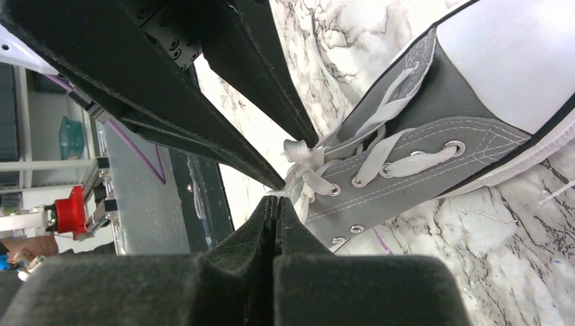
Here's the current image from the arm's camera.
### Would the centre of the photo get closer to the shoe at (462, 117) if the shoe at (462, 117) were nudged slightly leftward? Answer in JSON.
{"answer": "yes"}

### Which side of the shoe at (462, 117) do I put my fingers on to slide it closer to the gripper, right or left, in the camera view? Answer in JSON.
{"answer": "right"}

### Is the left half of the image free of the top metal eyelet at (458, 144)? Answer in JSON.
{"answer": "yes"}

